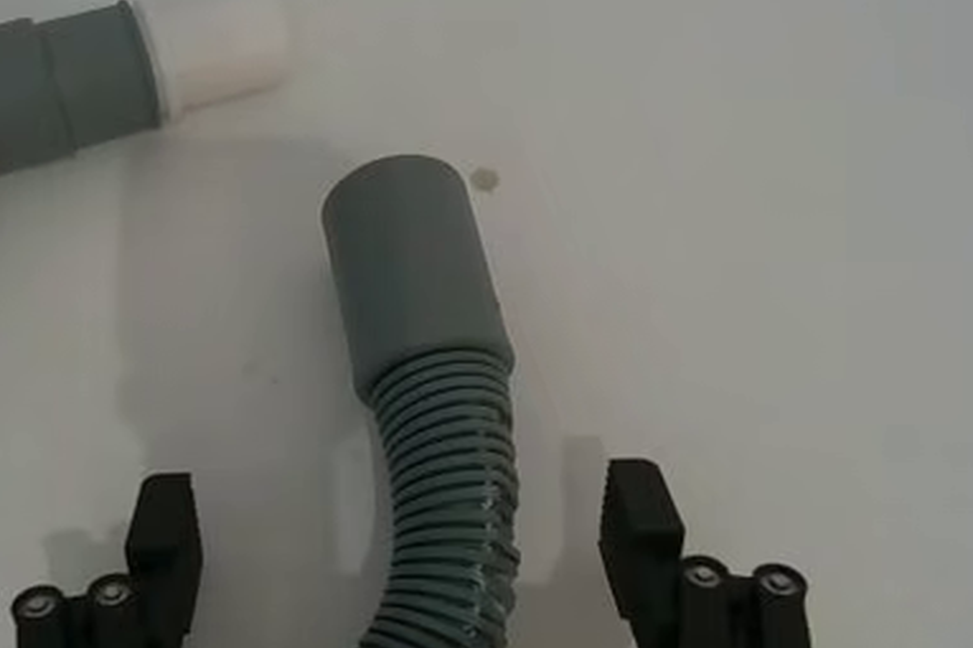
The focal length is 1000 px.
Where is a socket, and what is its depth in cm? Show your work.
Pixel: (407, 232)
Edge pixels: (337, 284), (483, 253)
Size in the image = √((483 − 337)² + (284 − 253)²) = 149 px
True size ≈ 2.2 cm
Distance = focal length × true size / size in the image = 1000 × 2.2 / 149 = 14.8 cm
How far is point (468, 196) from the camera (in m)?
0.15
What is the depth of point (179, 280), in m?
0.17
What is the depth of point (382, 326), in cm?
14.0
